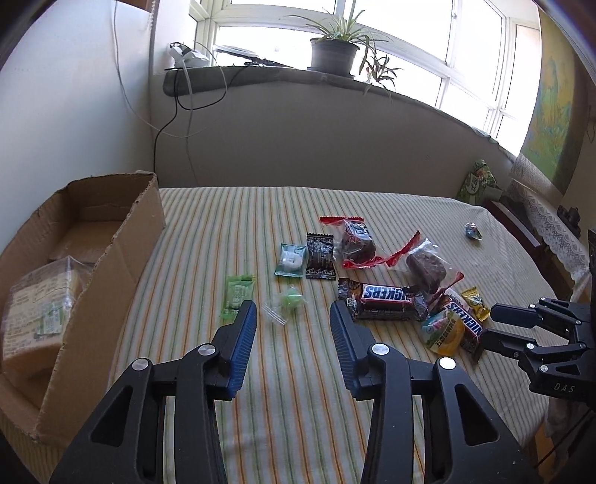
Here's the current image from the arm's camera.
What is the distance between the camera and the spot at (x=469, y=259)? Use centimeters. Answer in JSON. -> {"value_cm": 25.7}
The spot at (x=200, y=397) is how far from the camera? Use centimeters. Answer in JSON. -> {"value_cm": 5.3}
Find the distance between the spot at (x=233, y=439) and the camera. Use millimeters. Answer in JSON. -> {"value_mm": 97}
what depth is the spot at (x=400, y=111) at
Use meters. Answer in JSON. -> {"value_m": 0.560}
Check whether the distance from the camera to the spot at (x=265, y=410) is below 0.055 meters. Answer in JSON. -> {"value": false}
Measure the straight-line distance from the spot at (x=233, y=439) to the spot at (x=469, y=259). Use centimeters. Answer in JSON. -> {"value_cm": 34.2}
